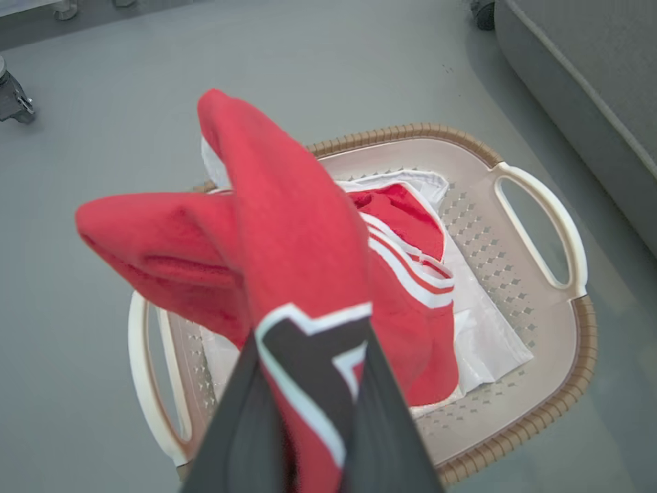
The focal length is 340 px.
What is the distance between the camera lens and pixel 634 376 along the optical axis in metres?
0.39

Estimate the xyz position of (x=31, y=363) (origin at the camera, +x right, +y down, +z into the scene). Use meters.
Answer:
(-0.308, 0.122, 0.318)

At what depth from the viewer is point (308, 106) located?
0.46 m

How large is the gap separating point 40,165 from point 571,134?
0.67 metres

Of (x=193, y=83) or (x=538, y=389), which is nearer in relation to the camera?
(x=538, y=389)

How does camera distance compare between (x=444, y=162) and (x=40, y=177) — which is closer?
(x=444, y=162)

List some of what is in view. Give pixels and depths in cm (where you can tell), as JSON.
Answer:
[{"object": "basket", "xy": [413, 129], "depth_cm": 27.8}, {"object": "red clothing", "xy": [289, 226]}, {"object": "white liner", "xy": [486, 335], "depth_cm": 30.5}]

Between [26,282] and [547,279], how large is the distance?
50.9 centimetres

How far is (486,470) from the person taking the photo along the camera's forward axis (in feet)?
1.12

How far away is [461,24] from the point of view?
543 mm

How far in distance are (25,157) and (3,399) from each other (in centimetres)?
28.7

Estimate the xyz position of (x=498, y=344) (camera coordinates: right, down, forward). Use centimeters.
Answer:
(14.5, 8.4, 29.8)

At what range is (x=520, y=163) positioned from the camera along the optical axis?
46.6 cm

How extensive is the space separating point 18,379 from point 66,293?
0.10m

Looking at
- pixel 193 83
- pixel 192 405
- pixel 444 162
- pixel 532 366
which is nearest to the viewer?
pixel 192 405

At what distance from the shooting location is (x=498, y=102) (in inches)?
19.59

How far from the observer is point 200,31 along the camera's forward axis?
0.48 metres

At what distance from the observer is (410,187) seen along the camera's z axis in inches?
11.65
